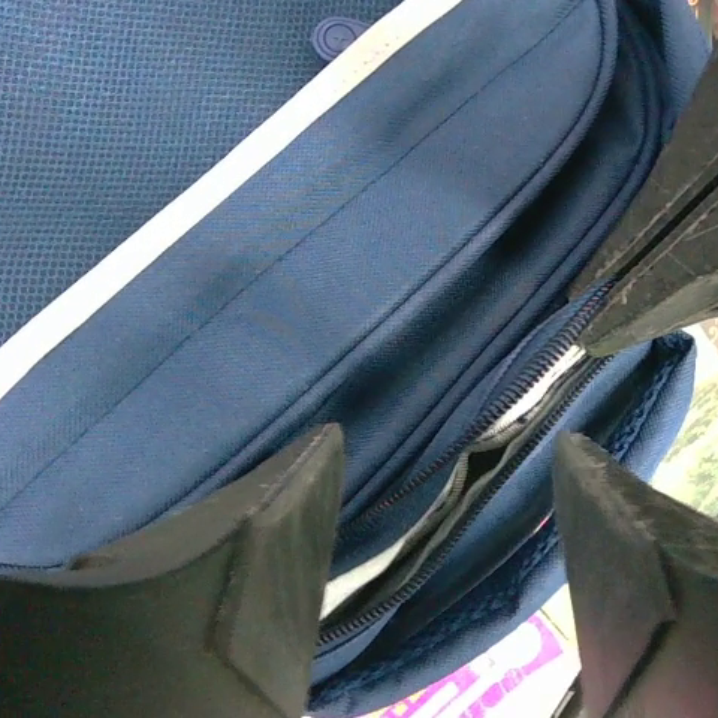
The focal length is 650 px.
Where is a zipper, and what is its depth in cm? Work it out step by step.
Pixel: (560, 347)
Opposite edges: (356, 536), (603, 303)
Apparent span = sqrt((603 - 356)**2 + (536 - 303)**2) = 340 px
Physical span ~ 8.8 cm
Depth = focal length * physical span / apparent span = 650 * 8.8 / 340 = 16.8 cm
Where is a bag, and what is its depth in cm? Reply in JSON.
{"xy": [198, 240], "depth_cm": 17.0}
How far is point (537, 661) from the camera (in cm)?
29.2
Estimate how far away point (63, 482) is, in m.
0.16
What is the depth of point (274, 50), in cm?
18.2
